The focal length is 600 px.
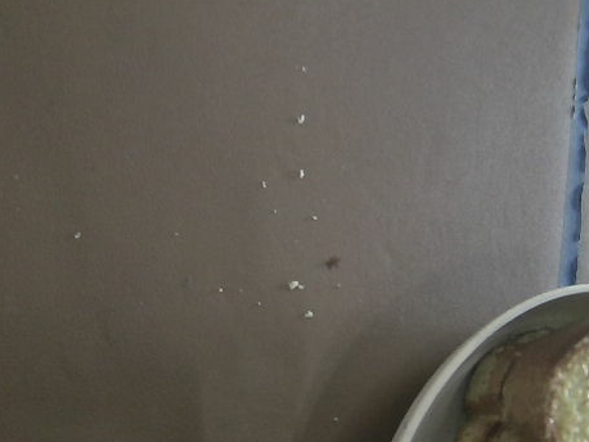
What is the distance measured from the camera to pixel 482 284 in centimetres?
22.7

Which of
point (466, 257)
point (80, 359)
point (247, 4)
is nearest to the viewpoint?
point (80, 359)

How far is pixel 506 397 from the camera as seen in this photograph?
18.3cm

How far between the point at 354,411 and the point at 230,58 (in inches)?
4.92

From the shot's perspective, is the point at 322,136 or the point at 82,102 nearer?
the point at 82,102

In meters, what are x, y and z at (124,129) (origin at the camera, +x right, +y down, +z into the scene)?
(-0.051, -0.027, 0.184)

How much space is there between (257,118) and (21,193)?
74 mm

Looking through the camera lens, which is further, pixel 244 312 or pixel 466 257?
pixel 466 257

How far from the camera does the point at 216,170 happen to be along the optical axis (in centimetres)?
19.3

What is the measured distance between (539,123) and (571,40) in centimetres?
4.6

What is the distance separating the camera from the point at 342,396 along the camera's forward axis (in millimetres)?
200

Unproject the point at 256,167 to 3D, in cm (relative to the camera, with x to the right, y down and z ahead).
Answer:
(-1.2, -1.7, 19.8)

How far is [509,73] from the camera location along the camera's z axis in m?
0.244

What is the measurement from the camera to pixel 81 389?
0.562 ft

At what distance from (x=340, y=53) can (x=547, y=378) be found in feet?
0.424

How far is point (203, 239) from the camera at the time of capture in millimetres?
189

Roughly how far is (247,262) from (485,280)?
9.6 cm

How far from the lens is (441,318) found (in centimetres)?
21.8

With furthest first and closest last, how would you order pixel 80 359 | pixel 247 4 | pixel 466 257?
pixel 466 257 → pixel 247 4 → pixel 80 359

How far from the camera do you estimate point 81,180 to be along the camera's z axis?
0.178 meters

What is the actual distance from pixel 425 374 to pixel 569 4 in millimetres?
177

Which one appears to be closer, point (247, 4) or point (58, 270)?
point (58, 270)

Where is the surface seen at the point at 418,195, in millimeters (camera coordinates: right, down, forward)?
(46, -9, 221)
